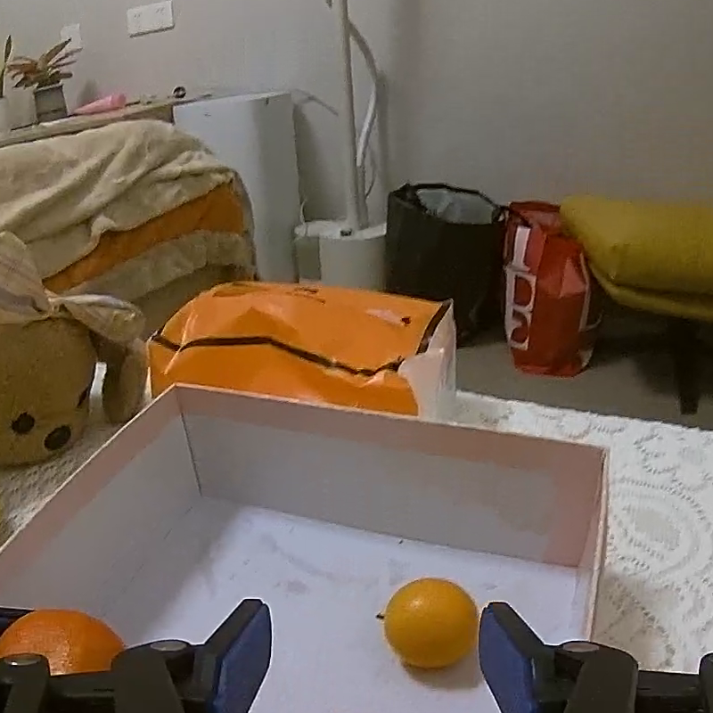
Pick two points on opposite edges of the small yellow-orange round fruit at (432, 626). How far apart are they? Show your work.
Real span: about 3.5 cm
Edge pixels: (421, 577), (442, 670)
Span in the image = sqrt((442 - 421)^2 + (670 - 577)^2) = 95 px
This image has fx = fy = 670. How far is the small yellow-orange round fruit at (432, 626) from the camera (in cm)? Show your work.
Depth = focal length * real span / span in the image = 670 * 3.5 / 95 = 24.7 cm
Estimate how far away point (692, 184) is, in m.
1.52
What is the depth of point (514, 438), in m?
0.25
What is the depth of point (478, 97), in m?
1.55
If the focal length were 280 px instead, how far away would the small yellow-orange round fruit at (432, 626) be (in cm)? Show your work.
Depth = focal length * real span / span in the image = 280 * 3.5 / 95 = 10.3 cm
